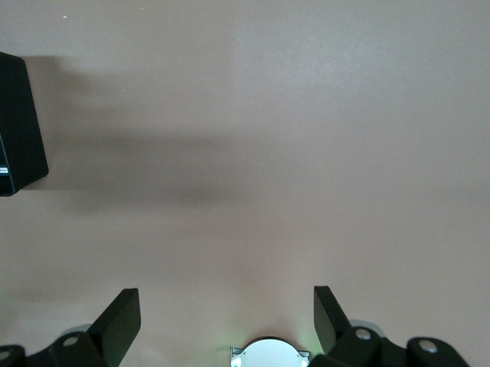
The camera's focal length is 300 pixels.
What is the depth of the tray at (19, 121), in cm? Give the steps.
True size ≈ 22.9 cm
Opposite edges: (24, 60), (24, 186)
Size in the image = 186 - 60 = 126 px
Distance from the camera = focal length × true size / size in the image = 300 × 22.9 / 126 = 54.5 cm
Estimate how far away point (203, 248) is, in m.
0.632
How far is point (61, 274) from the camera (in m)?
0.671
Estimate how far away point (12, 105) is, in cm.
50.0
